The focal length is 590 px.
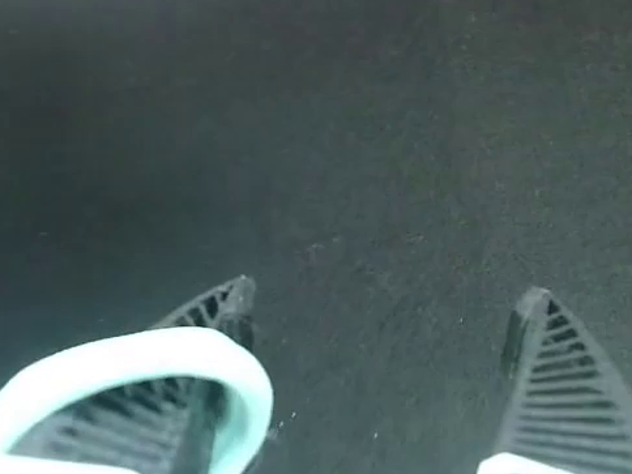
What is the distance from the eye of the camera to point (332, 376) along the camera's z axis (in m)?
0.258

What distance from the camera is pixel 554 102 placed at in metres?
0.266

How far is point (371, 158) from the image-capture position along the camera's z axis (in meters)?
0.271

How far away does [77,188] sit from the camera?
28.0 cm

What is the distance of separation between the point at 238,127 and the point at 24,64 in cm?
11.5

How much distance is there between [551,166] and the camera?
26.3cm

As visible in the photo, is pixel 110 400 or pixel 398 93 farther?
pixel 398 93

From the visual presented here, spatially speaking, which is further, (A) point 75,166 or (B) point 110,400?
(A) point 75,166

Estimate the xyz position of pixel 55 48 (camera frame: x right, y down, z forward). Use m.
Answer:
(-0.131, -0.095, 0.290)

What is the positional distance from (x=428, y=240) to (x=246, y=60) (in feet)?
0.404

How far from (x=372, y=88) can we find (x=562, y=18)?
0.092 metres

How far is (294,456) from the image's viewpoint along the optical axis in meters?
0.254

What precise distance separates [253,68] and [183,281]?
4.24 inches

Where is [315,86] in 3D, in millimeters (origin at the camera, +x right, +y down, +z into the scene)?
(0, -72, 279)

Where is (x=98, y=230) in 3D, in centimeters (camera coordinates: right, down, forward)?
(-10.3, -0.3, 27.7)

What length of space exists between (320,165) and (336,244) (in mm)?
38

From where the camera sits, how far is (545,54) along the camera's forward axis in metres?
0.270

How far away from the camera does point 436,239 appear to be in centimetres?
26.3

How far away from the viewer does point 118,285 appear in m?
0.272

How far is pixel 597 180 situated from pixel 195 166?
0.591 ft
